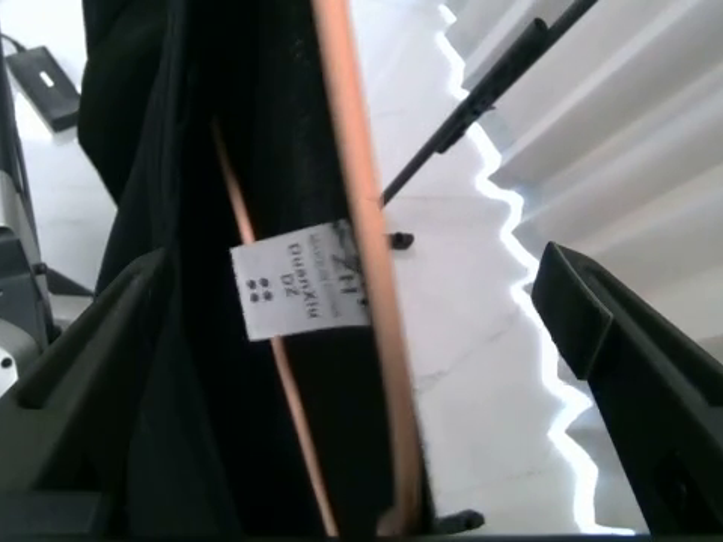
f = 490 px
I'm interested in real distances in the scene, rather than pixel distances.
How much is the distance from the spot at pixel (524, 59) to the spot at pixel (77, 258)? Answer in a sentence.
The 3D distance between the spot at pixel (524, 59) and the spot at pixel (77, 258) comes to 93.0 centimetres.
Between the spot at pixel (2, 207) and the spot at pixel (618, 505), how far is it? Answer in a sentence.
The spot at pixel (618, 505) and the spot at pixel (2, 207) sit about 150.4 centimetres from each other.
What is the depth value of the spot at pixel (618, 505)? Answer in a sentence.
From the lens, the spot at pixel (618, 505) is about 131.3 centimetres away.
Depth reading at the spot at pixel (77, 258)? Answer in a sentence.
The scene depth at the spot at pixel (77, 258) is 98.3 centimetres.
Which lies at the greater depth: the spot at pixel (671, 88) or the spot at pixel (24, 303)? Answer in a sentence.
When the spot at pixel (671, 88) and the spot at pixel (24, 303) are compared by camera distance, the farther is the spot at pixel (671, 88).
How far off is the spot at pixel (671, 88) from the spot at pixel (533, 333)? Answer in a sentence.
As the crow flies, the spot at pixel (533, 333) to the spot at pixel (671, 88) is 68.5 centimetres.
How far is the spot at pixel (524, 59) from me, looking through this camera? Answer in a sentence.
The distance from the camera to the spot at pixel (524, 59) is 75.2 centimetres.
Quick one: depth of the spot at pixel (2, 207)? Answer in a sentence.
The spot at pixel (2, 207) is at a depth of 33.9 centimetres.
